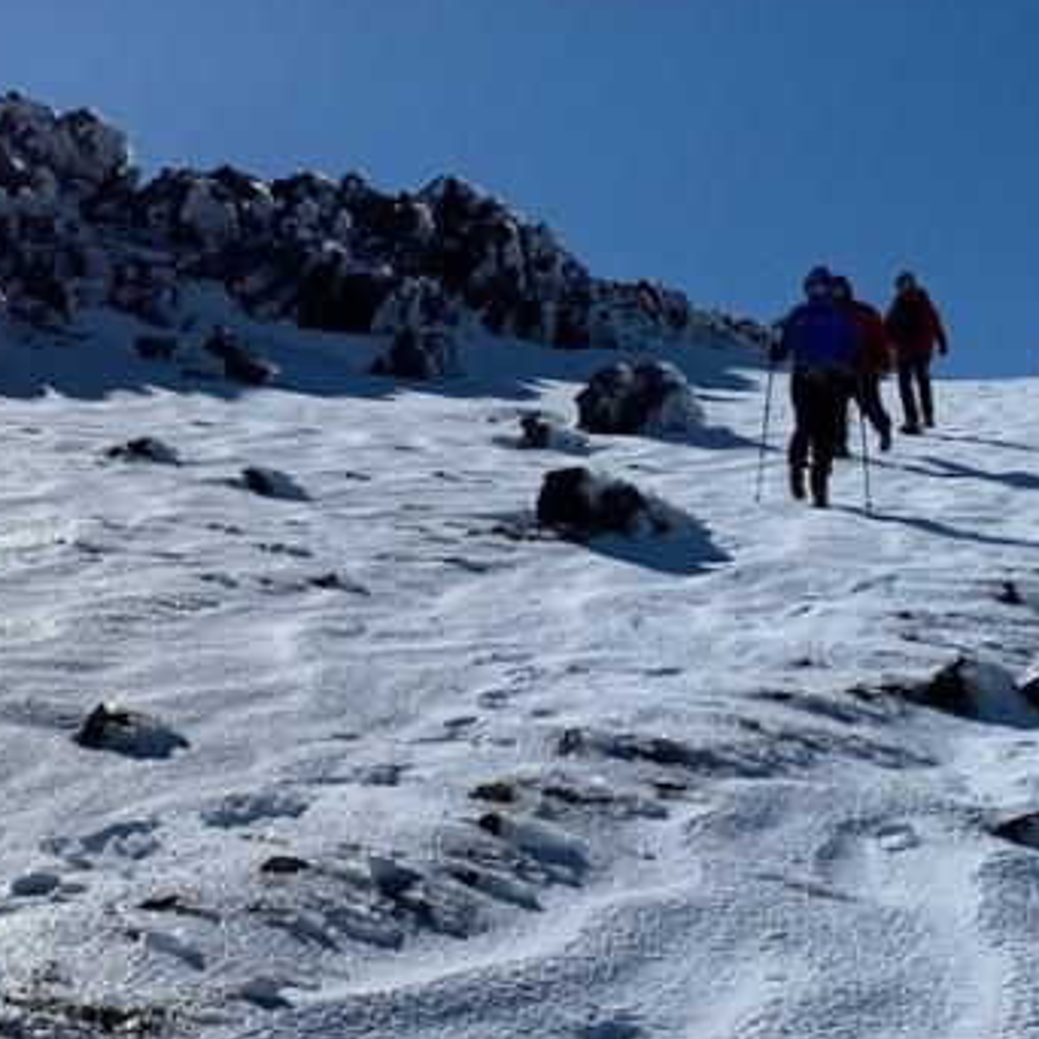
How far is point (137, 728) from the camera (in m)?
4.438
